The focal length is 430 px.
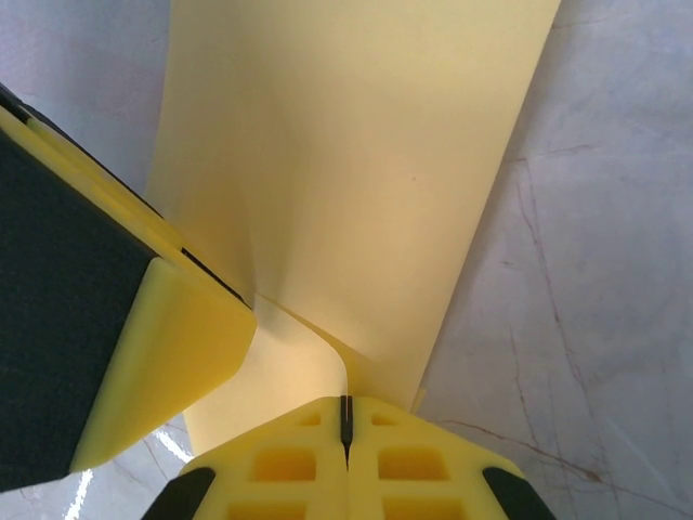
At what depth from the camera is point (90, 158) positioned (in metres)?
0.10

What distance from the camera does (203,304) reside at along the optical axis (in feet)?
0.24

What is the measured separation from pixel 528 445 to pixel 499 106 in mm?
64

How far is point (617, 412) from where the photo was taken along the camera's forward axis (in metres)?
0.07

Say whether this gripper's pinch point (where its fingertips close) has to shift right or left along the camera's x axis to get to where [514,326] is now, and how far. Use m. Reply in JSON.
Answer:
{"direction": "right", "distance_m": 0.031}

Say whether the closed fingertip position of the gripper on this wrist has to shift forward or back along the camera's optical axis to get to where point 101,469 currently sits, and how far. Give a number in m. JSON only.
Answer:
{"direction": "forward", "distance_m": 0.046}

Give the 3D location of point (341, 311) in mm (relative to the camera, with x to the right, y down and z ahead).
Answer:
(0, 11, 96)

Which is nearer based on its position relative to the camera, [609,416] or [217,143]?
[609,416]

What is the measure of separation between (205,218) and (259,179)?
0.02 metres

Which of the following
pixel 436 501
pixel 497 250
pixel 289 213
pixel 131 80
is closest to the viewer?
pixel 436 501

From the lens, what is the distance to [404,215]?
0.290 feet

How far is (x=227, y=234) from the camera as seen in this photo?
0.361 ft

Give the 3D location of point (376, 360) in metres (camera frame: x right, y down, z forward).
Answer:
(0.008, 0.021, 0.093)

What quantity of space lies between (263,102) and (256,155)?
13 millimetres

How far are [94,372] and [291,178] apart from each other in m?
0.06

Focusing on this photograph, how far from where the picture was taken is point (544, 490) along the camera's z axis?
0.08 metres

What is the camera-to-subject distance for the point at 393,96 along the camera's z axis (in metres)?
0.09

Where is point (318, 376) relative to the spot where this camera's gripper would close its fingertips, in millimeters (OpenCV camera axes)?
(-7, -8, 6)

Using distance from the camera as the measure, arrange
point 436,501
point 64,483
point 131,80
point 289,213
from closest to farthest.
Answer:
1. point 436,501
2. point 289,213
3. point 131,80
4. point 64,483

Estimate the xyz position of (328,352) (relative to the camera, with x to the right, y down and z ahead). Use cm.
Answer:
(-0.3, 2.1, 9.7)

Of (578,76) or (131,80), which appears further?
(131,80)

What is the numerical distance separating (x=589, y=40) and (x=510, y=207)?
0.101 feet

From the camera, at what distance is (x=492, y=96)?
80 millimetres

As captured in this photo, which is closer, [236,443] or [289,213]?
[236,443]

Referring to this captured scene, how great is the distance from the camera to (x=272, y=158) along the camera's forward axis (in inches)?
4.04

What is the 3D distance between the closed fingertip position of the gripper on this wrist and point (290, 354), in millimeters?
21
